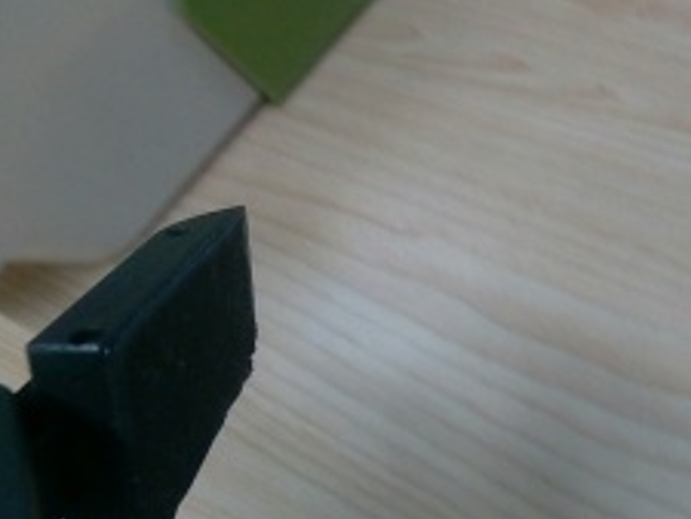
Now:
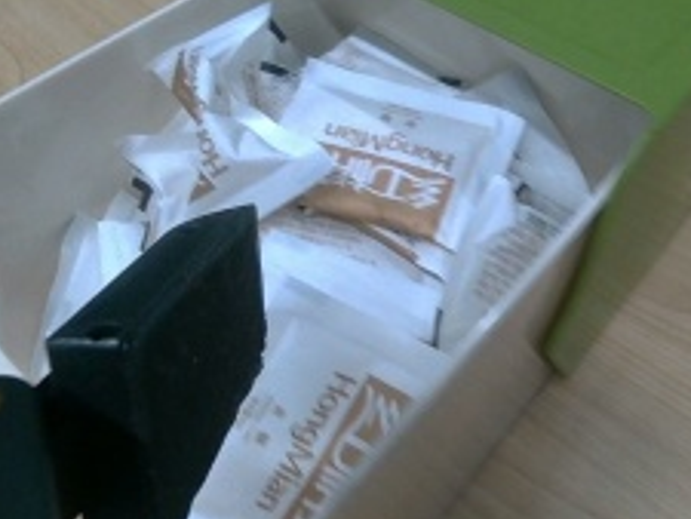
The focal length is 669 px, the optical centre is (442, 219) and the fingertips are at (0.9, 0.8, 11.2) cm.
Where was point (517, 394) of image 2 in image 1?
[217, 111]
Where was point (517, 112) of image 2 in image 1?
out of view
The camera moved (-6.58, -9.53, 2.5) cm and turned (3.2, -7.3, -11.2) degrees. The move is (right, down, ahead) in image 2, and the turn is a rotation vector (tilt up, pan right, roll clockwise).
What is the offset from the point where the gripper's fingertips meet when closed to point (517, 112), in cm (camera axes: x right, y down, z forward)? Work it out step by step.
Same point in image 1: out of view, so can't triangulate
Depth by eye ≈ 19.5 cm
Right of the camera = (x − centre x) × depth ÷ focal length = (517 − 442) × 19.5 ÷ 669 = 2.2 cm
Down from the camera = (y − centre y) × depth ÷ focal length = (112 − 219) × 19.5 ÷ 669 = -3.1 cm
Offset = (right, down, depth) − fingertips = (2.2, -3.1, 19.5) − (0.9, 0.8, 11.2) = (1.3, -3.9, 8.3) cm
Between the fingers? no
